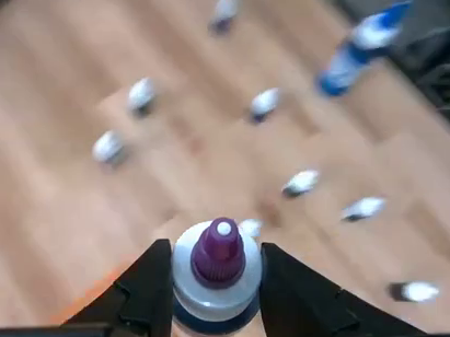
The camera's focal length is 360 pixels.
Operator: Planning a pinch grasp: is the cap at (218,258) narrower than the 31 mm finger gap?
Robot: Yes.
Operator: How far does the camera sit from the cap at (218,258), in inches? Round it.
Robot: 3 in.
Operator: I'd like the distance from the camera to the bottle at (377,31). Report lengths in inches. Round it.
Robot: 13 in.
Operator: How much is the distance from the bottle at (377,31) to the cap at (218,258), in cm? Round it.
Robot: 33 cm.
